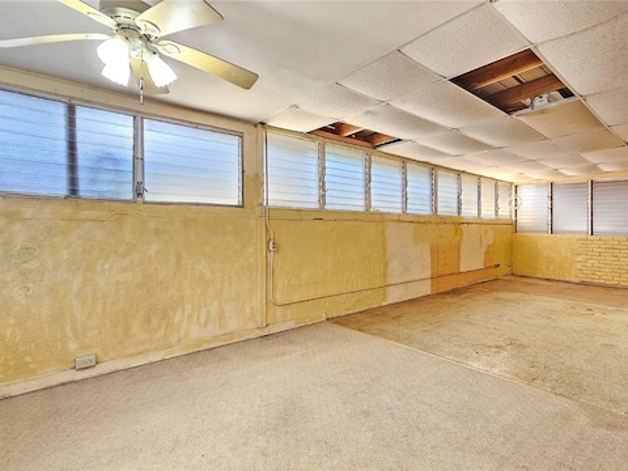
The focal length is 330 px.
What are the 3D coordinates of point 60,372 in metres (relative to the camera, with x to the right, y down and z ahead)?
(-2.03, 1.11, 2.91)

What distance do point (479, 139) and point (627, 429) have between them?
3.48 meters

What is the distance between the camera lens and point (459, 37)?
80.1 inches

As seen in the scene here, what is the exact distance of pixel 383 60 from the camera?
7.83ft

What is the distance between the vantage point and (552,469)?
1580mm

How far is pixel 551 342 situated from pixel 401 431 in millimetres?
2412

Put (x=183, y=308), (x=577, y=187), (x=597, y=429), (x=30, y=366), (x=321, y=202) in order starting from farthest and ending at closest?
(x=577, y=187)
(x=321, y=202)
(x=183, y=308)
(x=30, y=366)
(x=597, y=429)

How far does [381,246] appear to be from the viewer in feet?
17.0

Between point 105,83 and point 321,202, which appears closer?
point 105,83

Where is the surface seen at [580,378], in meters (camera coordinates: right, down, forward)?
(2.19, 1.18, 2.48)

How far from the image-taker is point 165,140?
3.48m

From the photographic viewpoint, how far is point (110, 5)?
5.89 feet

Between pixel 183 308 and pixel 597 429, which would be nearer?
pixel 597 429

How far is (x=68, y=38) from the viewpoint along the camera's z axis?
5.65 feet

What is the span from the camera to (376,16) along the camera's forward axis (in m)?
1.89

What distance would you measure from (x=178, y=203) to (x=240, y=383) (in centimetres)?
187

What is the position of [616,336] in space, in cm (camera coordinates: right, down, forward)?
(342, 114, 337)

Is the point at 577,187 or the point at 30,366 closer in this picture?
the point at 30,366

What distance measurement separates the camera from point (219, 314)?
3.68 metres

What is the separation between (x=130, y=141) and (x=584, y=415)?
424 cm

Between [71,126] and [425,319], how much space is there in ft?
14.2

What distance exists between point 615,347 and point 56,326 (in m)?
5.17

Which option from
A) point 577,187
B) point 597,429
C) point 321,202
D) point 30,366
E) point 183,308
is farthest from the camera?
point 577,187
